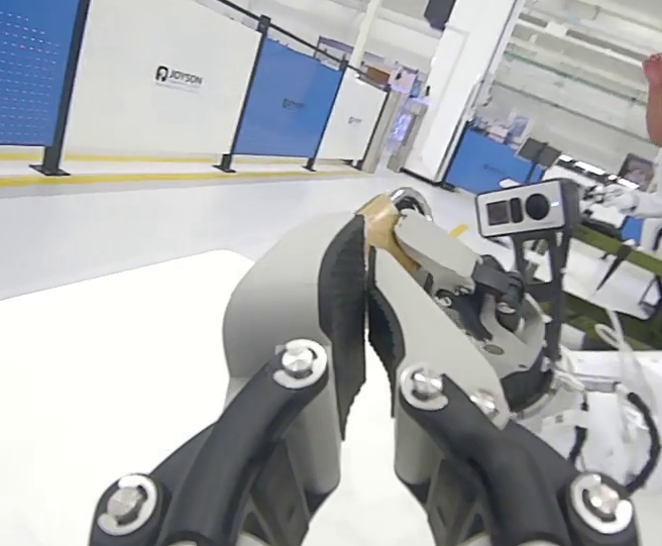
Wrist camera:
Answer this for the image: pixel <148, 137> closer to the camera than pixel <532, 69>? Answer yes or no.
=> Yes.
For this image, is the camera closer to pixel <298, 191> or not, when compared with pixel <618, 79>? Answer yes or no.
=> Yes.
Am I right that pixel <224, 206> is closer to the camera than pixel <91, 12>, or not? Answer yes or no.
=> No.
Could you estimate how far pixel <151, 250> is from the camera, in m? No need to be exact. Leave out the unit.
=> 2.1
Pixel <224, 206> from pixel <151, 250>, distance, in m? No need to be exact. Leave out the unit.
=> 0.9
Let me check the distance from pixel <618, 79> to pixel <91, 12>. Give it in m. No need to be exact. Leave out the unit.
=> 5.6
